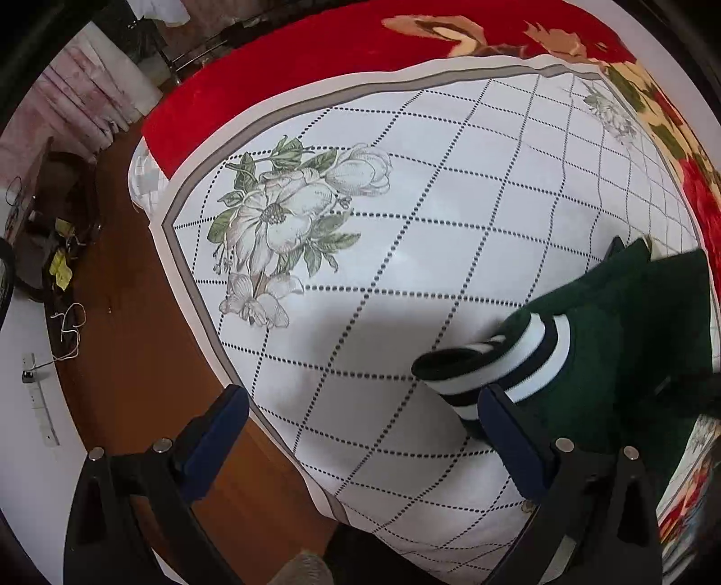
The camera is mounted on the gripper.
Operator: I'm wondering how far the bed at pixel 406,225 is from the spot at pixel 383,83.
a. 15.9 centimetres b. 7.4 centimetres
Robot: a
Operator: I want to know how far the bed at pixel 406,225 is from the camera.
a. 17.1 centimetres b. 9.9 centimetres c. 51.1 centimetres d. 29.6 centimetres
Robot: a
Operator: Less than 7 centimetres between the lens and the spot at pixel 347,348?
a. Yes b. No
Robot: b
